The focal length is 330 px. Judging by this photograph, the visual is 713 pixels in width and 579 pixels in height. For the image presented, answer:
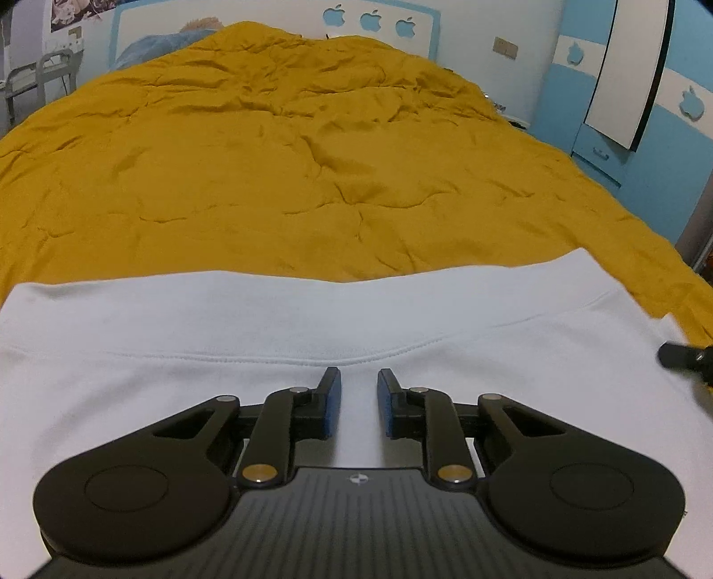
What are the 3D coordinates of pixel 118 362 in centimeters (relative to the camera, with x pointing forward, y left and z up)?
(12.4, 11.3, -3.0)

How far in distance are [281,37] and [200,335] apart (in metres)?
1.13

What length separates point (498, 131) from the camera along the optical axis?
72.0 centimetres

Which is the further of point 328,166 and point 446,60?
point 446,60

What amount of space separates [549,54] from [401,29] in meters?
0.98

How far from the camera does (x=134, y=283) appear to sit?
0.524 ft

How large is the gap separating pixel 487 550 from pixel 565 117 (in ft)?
6.75

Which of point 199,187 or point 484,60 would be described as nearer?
point 199,187

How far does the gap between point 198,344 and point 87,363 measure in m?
0.06

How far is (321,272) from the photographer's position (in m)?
0.21

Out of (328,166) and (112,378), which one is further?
(328,166)

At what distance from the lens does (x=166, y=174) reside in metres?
0.30

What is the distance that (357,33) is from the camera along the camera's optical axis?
1.15 m

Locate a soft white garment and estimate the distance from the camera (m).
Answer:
(284,338), 0.152 m

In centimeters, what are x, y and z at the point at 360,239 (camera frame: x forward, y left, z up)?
(24.5, -0.1, 4.4)

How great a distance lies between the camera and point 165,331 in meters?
0.14

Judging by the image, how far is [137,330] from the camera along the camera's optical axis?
139 mm

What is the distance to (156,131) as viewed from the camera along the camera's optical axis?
1.380ft

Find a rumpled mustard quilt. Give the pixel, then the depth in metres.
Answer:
(284,169), 0.325 metres
